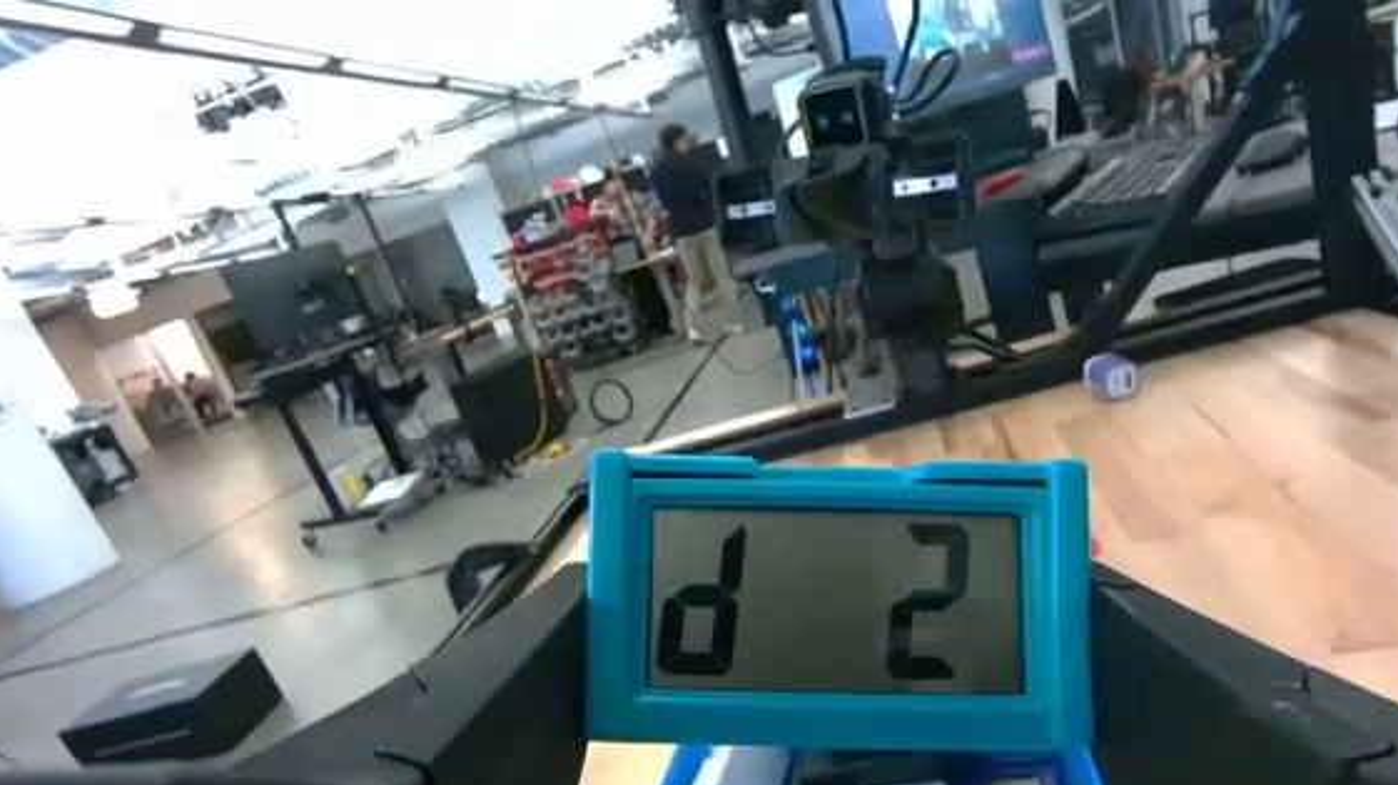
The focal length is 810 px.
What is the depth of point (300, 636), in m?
3.026
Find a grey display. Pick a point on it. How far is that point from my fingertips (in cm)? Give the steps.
Where the fingertips would meet: pixel (834, 597), depth ≈ 11.0 cm
Grey display: pixel (811, 599), depth ≈ 9.5 cm
Forward = object depth - fingertip depth = 9.5 - 11.0 = -1.5 cm
Right of the fingertips ≈ -0.4 cm
Down from the fingertips ≈ -0.2 cm
Distance = √(forward² + right² + down²) = √((-1.5)² + (-0.4)² + (-0.2)²) = 1.6 cm
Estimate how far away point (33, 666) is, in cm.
356.3
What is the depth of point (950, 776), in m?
0.313
